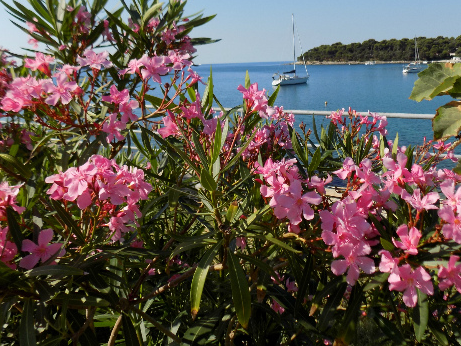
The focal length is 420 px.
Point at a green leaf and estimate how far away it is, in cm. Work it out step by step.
Position in the image: (239, 289)
Edge pixels: (231, 252), (246, 327)
Span in the image = √((246 − 231)² + (327 − 252)²) = 76 px
Actual span ≈ 11.4 cm
Distance from the camera = focal length × actual span ÷ span in the image = 420 × 11.4 ÷ 76 = 63.0 cm
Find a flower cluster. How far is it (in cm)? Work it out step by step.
Position in the image: (103, 192)
Edge pixels: (49, 176), (138, 206)
Span in the image = √((138 − 49)² + (206 − 176)²) = 94 px
Actual span ≈ 14.3 cm
Distance from the camera = focal length × actual span ÷ span in the image = 420 × 14.3 ÷ 94 = 63.9 cm
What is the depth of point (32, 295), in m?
0.623
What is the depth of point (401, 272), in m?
0.615
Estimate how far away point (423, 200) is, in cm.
62.1
